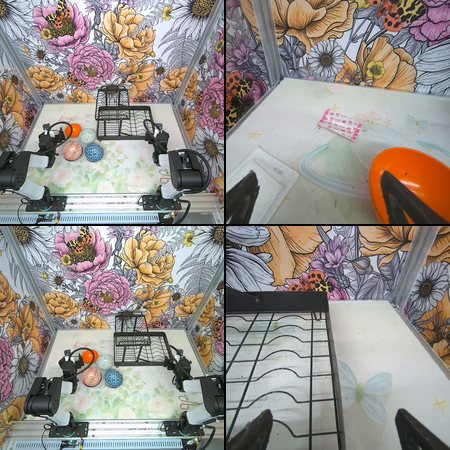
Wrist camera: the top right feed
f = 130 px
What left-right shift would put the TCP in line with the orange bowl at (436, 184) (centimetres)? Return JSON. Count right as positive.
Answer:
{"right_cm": 15.8}
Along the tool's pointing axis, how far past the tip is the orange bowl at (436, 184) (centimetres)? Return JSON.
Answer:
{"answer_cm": 4.5}
